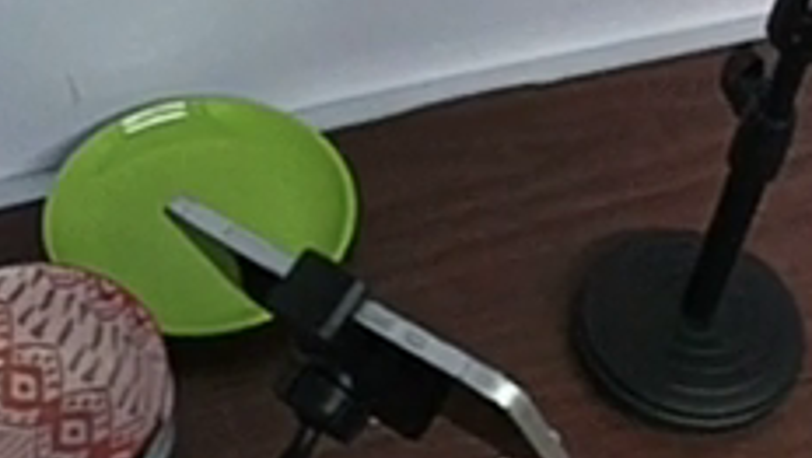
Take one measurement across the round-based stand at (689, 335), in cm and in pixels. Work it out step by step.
Real size ≈ 10.7 cm
Edge pixels: (582, 291), (796, 379)
Apparent size = sqrt((796 - 582)^2 + (379 - 291)^2) = 231 px
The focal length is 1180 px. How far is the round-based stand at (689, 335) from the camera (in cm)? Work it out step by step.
Distance from the camera = focal length * real size / apparent size = 1180 * 10.7 / 231 = 54.7 cm
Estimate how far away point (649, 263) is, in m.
0.556
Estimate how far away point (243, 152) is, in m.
0.595
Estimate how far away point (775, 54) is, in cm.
45.2
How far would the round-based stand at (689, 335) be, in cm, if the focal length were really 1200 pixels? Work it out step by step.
Distance from the camera = focal length * real size / apparent size = 1200 * 10.7 / 231 = 55.6 cm
